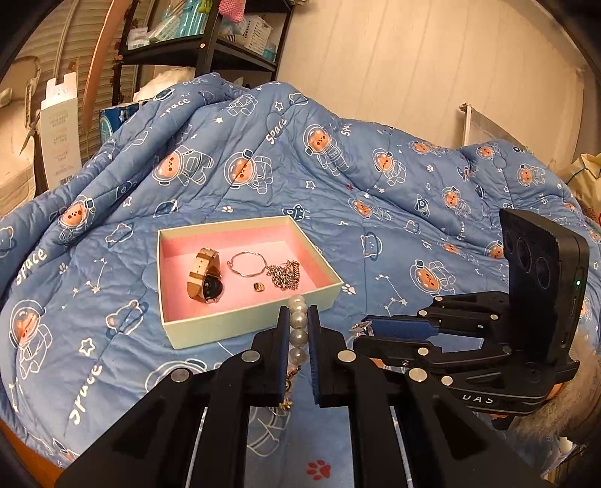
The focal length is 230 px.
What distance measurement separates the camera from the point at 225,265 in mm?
307

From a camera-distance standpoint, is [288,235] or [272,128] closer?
[288,235]

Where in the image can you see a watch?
(206,282)

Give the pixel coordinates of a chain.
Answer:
(284, 275)

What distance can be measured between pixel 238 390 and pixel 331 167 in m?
0.532

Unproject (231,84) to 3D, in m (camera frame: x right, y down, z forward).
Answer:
(-0.251, -0.620, 0.656)

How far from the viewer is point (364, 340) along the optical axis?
0.145 metres

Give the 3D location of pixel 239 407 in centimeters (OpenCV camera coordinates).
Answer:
(-1.7, 4.5, 5.4)

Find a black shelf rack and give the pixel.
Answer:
[195,41]

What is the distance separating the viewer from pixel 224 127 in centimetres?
36.8

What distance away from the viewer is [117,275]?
0.234m

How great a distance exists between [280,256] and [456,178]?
0.613 meters

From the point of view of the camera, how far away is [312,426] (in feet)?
0.541

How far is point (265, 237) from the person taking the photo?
0.357 m

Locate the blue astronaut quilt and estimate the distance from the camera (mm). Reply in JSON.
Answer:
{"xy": [338, 180], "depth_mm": 539}

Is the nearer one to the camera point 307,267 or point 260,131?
point 307,267

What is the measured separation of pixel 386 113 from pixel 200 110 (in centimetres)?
114.7

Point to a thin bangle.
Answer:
(245, 264)

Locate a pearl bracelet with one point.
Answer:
(298, 330)

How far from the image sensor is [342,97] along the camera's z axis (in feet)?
3.669

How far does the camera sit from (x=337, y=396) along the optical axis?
6.6cm

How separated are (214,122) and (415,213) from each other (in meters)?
0.530

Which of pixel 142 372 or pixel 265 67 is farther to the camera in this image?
pixel 265 67
